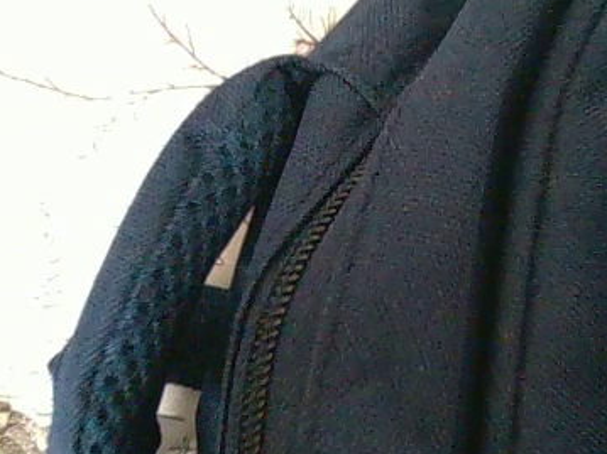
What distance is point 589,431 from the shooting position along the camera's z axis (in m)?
0.087

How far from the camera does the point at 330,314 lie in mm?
88

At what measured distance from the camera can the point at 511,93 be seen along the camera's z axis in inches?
3.66

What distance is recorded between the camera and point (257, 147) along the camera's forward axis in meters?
0.101

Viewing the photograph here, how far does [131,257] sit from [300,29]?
0.087m

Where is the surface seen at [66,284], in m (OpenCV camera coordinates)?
(-0.055, 0.014, 0.160)

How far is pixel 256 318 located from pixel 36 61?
0.106 m

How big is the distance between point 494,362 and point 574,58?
47 mm

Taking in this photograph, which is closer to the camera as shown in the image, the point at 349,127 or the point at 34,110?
the point at 349,127

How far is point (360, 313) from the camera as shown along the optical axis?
0.288ft

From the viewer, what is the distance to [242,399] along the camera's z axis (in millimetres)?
91

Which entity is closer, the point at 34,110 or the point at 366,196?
the point at 366,196

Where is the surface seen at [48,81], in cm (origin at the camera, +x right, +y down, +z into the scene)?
(-5.9, -3.4, 16.7)

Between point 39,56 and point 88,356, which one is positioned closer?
point 88,356

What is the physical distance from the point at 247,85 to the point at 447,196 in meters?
0.035

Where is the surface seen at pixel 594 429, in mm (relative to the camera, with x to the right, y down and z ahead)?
(41, 28, 87)

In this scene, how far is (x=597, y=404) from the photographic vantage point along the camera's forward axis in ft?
0.287

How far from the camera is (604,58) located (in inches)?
3.78

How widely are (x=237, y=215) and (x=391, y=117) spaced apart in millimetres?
27

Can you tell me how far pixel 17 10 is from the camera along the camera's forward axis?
0.557ft
